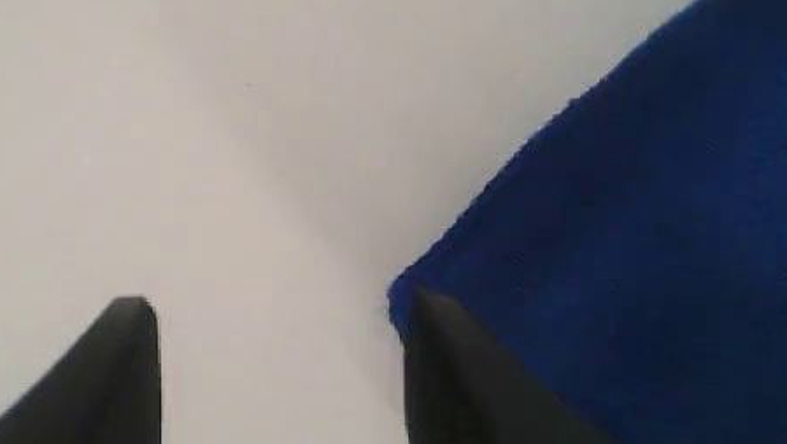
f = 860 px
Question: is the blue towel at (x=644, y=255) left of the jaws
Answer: no

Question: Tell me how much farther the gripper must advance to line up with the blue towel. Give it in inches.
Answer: 2.3

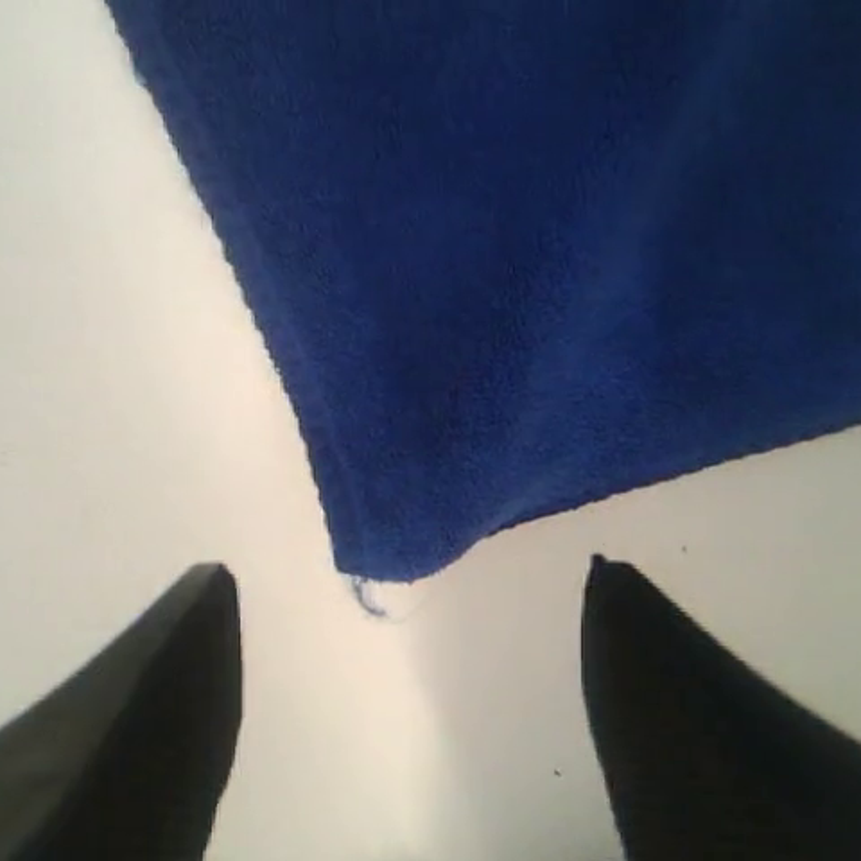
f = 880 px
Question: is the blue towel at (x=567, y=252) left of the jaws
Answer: no

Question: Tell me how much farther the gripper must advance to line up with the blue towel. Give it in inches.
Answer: 2.2

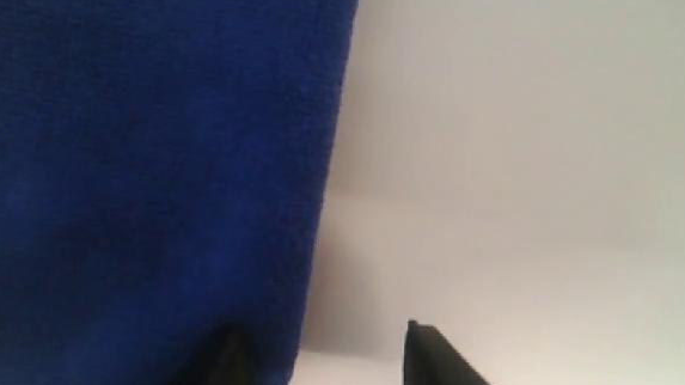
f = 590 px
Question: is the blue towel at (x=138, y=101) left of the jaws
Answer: yes

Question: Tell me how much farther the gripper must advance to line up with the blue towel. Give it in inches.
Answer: 0.4

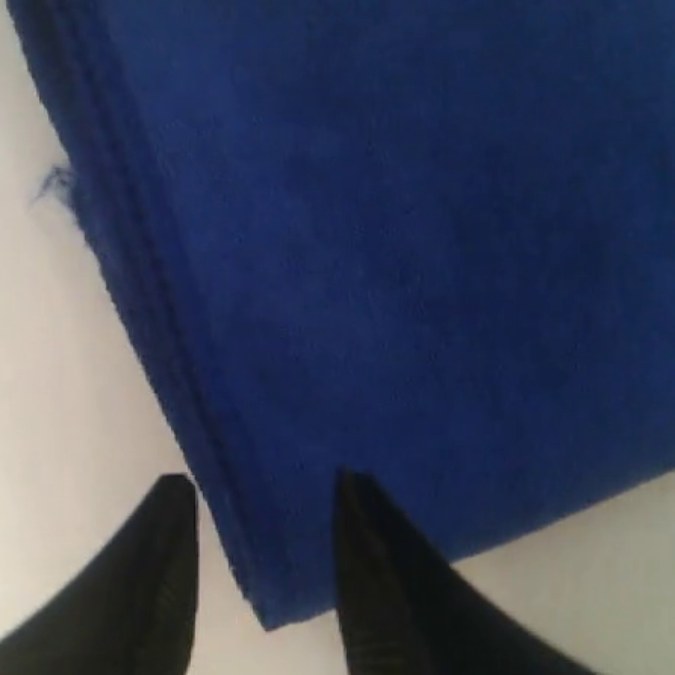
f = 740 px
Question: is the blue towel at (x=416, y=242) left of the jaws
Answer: no

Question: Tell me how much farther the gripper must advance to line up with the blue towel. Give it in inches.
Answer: 2.4

